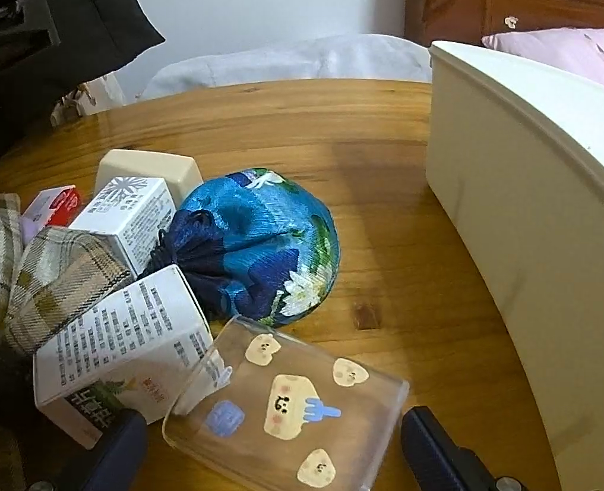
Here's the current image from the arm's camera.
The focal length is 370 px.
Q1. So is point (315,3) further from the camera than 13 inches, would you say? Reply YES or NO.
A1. YES

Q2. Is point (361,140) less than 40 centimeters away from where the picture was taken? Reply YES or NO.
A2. YES

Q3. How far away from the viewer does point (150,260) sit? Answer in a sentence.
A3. From the viewpoint of this photo, point (150,260) is 14.6 centimeters away.

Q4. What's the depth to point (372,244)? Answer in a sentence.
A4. The distance from the camera to point (372,244) is 17.8 centimeters.

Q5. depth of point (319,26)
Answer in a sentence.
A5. The camera sees point (319,26) at a depth of 69.4 centimeters.

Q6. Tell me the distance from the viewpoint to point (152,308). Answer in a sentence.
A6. Point (152,308) lies at roughly 10.8 centimeters from the camera.

